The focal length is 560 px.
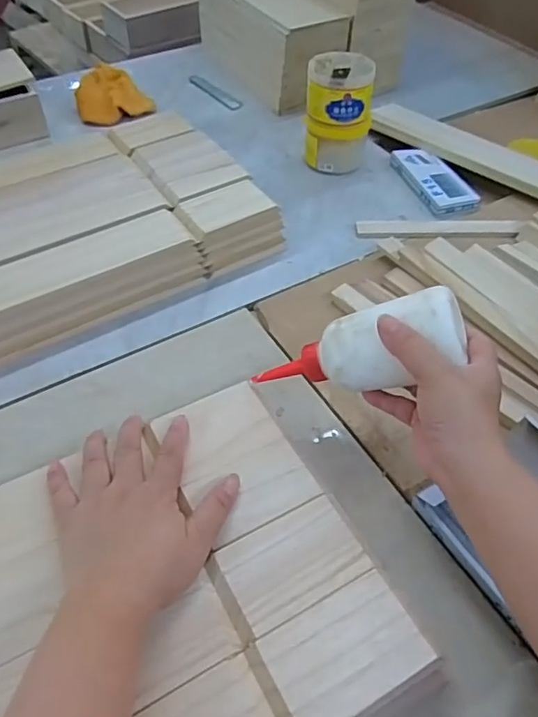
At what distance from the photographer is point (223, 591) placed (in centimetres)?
33.8

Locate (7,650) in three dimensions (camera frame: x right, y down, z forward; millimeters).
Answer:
(-155, 173, 327)

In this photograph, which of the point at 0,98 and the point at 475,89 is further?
the point at 475,89

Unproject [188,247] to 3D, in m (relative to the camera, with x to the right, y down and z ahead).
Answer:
(-0.080, -0.109, 0.547)

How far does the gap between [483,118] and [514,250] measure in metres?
0.378

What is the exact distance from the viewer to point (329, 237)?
634 mm

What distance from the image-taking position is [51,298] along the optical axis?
1.639 ft

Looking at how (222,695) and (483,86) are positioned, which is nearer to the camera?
(222,695)

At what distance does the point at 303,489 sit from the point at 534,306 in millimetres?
293

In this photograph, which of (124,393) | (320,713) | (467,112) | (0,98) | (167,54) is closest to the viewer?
(320,713)

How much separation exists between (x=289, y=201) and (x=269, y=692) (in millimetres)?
532

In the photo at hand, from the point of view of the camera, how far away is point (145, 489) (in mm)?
359

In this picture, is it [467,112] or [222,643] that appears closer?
[222,643]

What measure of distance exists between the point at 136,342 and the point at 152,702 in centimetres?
31.8

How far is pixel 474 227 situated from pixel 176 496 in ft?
1.559

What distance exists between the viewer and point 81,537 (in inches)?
12.75

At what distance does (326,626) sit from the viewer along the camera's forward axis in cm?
32.1

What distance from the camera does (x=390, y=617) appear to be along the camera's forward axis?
32.3cm

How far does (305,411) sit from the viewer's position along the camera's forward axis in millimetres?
477

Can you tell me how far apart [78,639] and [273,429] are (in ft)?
0.654

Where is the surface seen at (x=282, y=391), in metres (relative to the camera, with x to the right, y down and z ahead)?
(0.011, 0.029, 0.486)

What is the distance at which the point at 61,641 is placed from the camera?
0.261 m

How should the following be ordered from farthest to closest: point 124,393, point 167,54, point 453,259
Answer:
point 167,54, point 453,259, point 124,393
